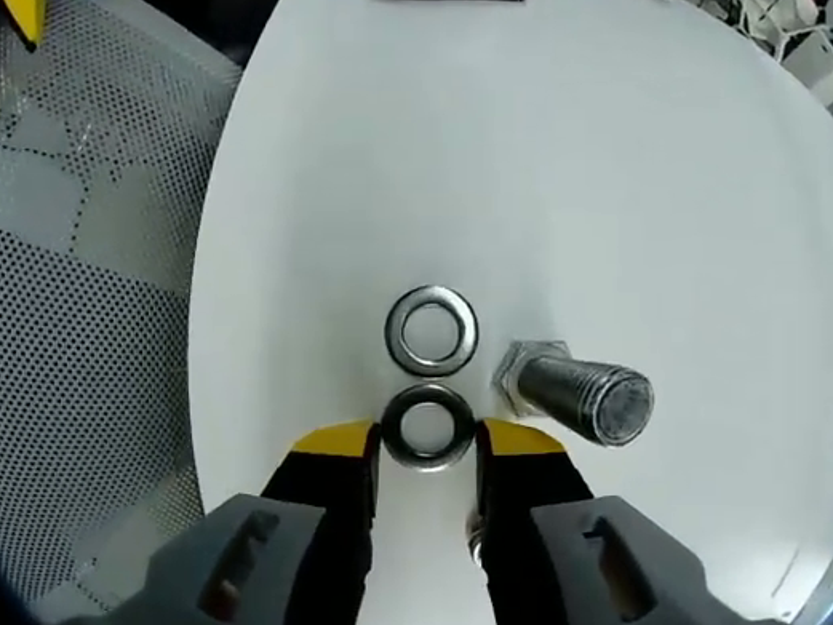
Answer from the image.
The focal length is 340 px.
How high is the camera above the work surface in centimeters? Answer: About 13.3 cm.
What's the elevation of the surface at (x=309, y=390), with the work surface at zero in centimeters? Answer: About 0.0 cm.
